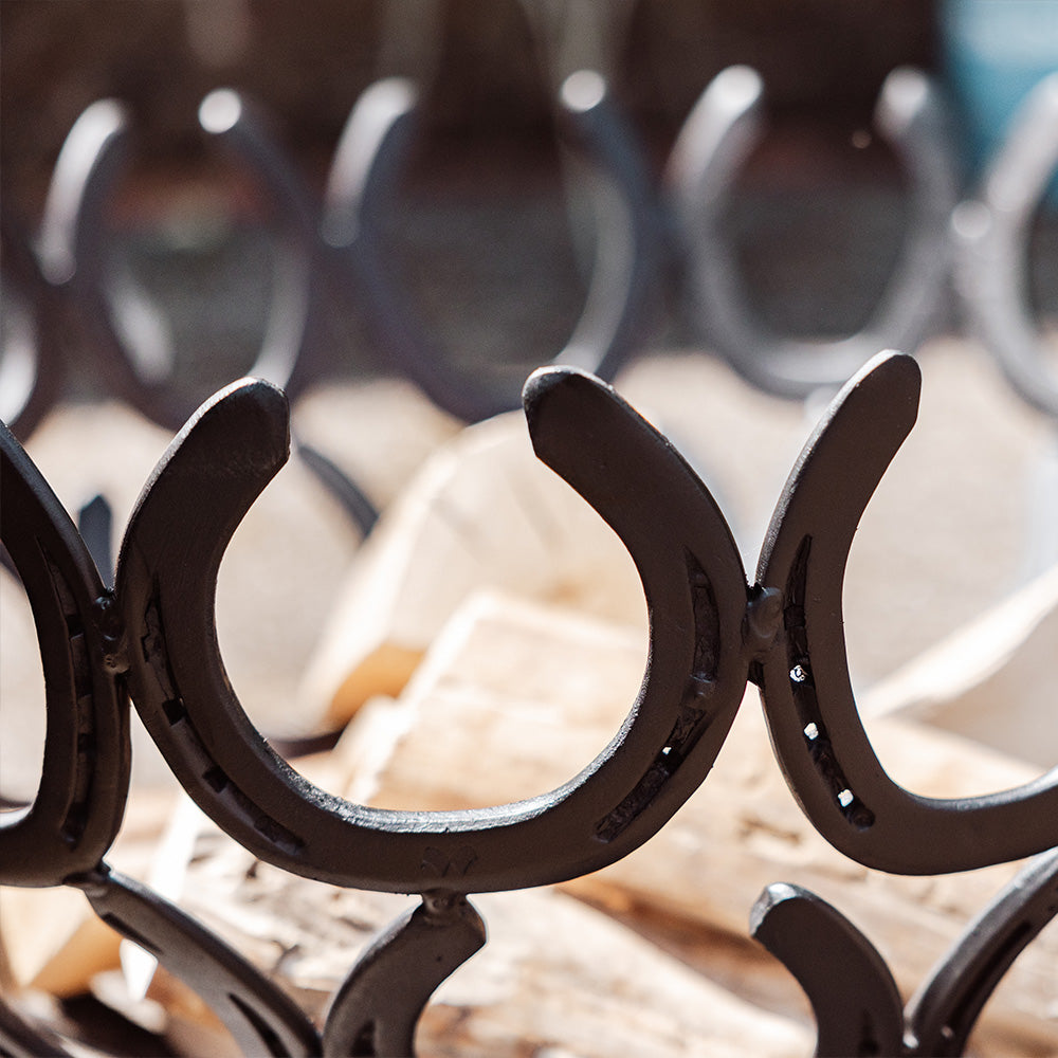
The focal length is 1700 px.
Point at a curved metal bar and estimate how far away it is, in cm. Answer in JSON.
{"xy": [440, 839], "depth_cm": 36.0}
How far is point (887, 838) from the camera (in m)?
0.366
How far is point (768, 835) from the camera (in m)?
0.484
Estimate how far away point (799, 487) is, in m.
0.346
